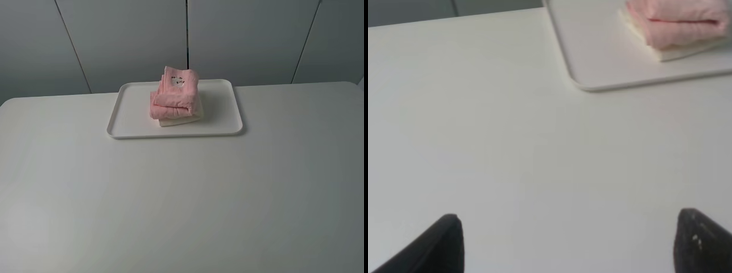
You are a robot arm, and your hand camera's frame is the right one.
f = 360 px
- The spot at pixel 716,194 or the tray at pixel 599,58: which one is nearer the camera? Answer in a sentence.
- The spot at pixel 716,194 is closest.
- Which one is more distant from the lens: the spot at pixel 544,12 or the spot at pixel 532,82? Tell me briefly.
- the spot at pixel 544,12
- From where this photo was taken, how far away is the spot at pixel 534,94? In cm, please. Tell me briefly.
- Looks like 53.4 cm.
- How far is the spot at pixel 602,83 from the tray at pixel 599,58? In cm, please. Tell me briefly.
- 6.1 cm or so.
